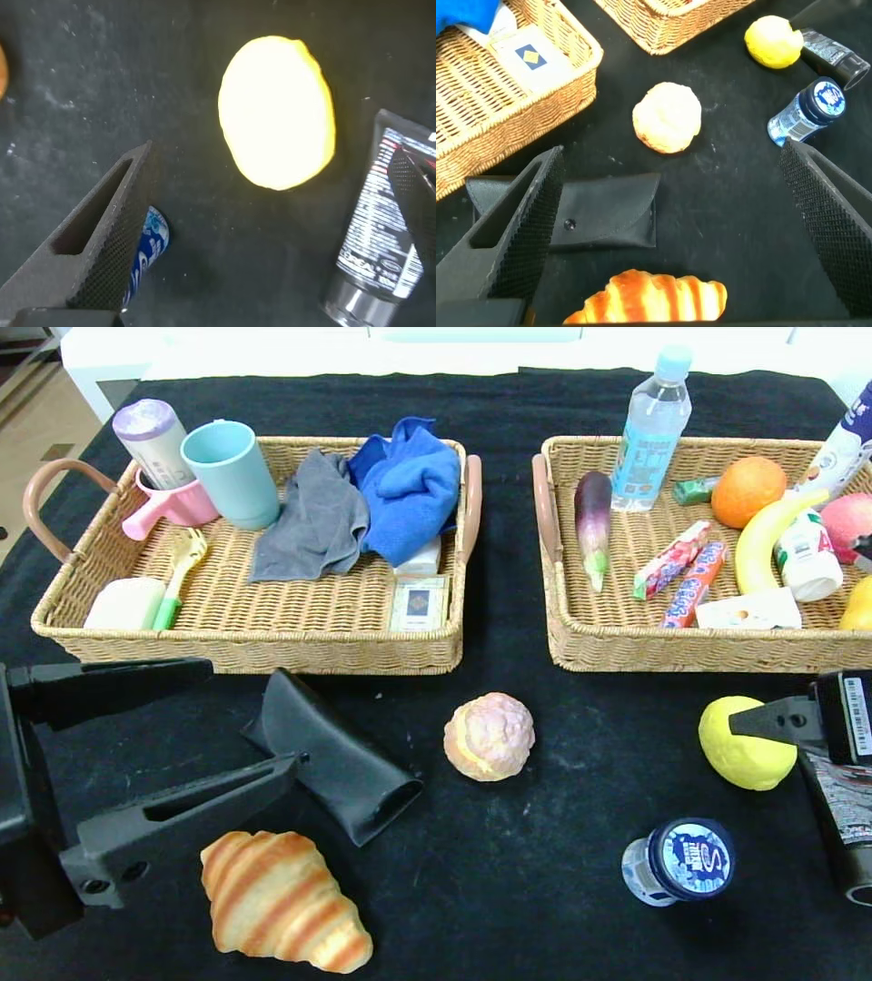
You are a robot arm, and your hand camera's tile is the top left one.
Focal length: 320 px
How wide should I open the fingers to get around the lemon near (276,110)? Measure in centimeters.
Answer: Around 5.7cm, I'd say.
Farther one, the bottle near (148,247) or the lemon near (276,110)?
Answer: I'd go with the bottle.
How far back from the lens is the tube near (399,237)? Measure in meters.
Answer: Maybe 0.183m.
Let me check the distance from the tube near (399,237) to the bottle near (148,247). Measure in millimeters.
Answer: About 154mm apart.
